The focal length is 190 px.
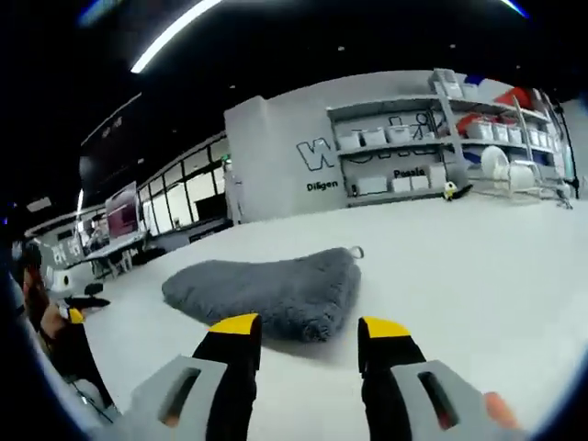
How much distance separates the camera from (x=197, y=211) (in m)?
4.06

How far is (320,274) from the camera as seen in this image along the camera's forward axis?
0.806 feet

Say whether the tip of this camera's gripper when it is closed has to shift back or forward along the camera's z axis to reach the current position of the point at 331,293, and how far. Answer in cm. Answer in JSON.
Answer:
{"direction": "forward", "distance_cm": 6.7}

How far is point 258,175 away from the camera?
2829 millimetres

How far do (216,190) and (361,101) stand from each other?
338.1cm

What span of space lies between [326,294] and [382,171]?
2.69m

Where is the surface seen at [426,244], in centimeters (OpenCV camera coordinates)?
(26.3, 3.3, 36.0)

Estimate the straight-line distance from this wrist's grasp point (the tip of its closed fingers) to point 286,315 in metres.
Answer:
0.06

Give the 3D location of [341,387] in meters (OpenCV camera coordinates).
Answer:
(0.030, 0.128, 0.117)

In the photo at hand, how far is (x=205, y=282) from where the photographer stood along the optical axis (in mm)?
303

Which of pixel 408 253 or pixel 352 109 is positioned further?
pixel 352 109

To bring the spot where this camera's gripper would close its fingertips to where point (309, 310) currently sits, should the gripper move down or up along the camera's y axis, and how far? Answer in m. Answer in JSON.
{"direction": "down", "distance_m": 0.021}

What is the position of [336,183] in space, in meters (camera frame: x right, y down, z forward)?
(0.461, -0.672, 2.730)

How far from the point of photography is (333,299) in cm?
18.4

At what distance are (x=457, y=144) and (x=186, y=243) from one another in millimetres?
3485

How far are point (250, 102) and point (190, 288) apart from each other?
317.0 centimetres

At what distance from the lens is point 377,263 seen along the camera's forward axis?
1.108 feet

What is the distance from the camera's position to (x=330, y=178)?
2.74m

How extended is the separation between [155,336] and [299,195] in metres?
2.80

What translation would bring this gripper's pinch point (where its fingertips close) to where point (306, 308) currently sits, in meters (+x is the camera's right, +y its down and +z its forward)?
(-0.010, 0.021, 0.049)

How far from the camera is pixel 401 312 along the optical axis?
19.1cm

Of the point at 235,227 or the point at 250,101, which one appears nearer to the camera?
the point at 235,227

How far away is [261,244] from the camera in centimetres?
65.2

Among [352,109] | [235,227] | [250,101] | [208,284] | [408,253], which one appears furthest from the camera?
[250,101]

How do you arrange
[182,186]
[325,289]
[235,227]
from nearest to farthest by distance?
1. [325,289]
2. [235,227]
3. [182,186]

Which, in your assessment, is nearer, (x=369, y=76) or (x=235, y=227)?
(x=235, y=227)

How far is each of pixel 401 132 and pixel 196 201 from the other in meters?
4.31
